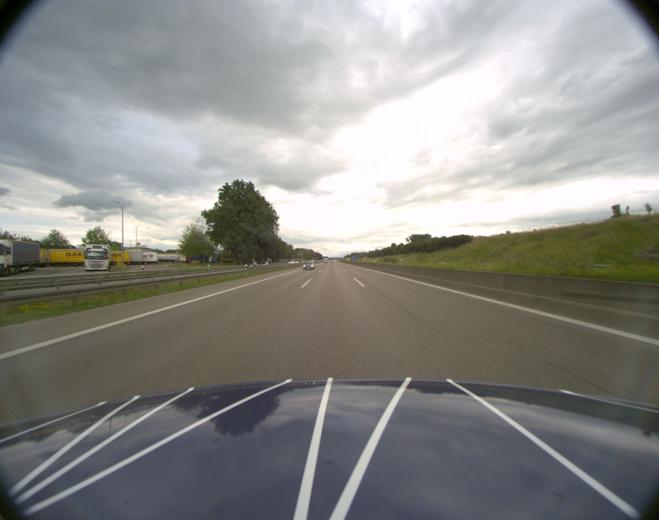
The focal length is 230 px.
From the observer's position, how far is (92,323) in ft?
21.8

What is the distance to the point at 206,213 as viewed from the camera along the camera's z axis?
6019 cm

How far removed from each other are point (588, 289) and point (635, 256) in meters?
38.0

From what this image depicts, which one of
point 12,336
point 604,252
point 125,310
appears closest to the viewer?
point 12,336

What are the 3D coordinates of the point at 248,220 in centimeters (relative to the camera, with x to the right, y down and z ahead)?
(-2106, -1073, 5948)

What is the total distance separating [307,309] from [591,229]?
55859 millimetres

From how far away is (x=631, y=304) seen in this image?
187 inches

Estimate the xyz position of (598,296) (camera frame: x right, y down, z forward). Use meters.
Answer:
(6.18, 0.78, 5.35)

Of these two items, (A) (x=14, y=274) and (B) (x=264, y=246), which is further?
(B) (x=264, y=246)

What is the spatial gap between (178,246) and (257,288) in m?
55.0

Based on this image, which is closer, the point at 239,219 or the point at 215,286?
the point at 215,286

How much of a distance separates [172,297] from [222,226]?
2169 inches

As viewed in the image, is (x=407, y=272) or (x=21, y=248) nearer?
(x=407, y=272)

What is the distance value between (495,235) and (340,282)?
67.5 metres

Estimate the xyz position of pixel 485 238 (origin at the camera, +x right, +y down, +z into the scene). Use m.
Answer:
(46.36, -7.22, 69.31)

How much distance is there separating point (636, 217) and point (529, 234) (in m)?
17.9

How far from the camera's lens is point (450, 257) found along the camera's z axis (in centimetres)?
7419

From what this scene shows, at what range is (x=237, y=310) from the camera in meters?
7.94

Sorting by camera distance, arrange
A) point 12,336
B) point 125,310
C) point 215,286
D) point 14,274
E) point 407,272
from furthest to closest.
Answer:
point 14,274, point 407,272, point 215,286, point 125,310, point 12,336

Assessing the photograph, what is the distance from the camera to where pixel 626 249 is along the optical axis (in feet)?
99.9

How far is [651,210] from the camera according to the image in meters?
33.5

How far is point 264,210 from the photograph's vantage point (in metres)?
60.1

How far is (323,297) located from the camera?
34.1 ft
